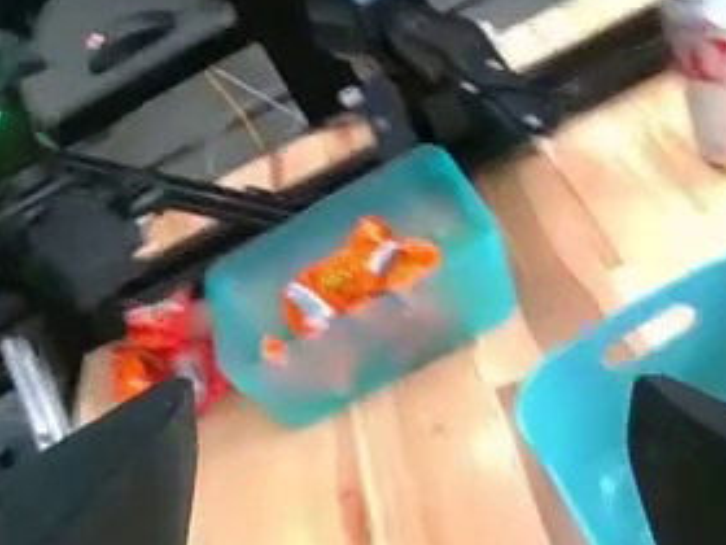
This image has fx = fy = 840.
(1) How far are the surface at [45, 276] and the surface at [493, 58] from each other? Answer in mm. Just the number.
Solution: 370
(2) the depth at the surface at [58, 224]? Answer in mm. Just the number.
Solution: 493
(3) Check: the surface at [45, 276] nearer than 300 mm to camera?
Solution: No
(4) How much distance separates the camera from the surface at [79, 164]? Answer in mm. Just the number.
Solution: 615
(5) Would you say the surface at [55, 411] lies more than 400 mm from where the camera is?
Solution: Yes
